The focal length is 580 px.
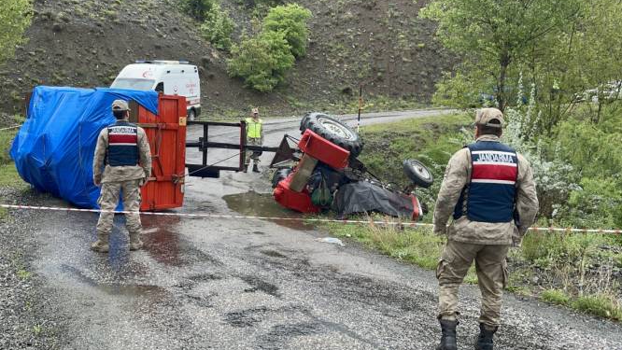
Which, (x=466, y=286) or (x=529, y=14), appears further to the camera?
(x=529, y=14)

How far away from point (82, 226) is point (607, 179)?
1005 centimetres

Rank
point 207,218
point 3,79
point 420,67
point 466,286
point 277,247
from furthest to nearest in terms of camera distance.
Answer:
point 420,67 > point 3,79 > point 207,218 > point 277,247 > point 466,286

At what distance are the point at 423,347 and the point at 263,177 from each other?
35.8 ft

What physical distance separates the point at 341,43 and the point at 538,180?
32396 mm

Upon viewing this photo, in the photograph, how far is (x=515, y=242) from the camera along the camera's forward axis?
16.1ft

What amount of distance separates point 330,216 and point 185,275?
5.67 metres

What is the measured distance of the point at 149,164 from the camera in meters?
7.89

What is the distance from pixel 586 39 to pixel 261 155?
10.2m

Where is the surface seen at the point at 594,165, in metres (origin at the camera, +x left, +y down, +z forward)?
(-6.38, -0.21, 12.99)

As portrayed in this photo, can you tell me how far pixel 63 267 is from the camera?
6.74m

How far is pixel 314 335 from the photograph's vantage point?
5050mm

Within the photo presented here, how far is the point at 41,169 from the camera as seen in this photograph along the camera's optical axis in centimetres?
1005

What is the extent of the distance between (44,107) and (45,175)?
1.26 m

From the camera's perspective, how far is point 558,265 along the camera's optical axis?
8.04 meters

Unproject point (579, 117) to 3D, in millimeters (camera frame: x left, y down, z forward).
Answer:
(-8386, -1808, 18011)

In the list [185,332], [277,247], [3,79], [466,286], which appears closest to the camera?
[185,332]

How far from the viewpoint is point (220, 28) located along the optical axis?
115 ft

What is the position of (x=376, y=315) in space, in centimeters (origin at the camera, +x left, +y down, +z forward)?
(-65, 139, 569)

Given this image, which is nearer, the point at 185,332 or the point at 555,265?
the point at 185,332

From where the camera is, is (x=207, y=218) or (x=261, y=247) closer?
(x=261, y=247)

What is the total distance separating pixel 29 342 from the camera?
15.3 ft

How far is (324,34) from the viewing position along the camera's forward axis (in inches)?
1717
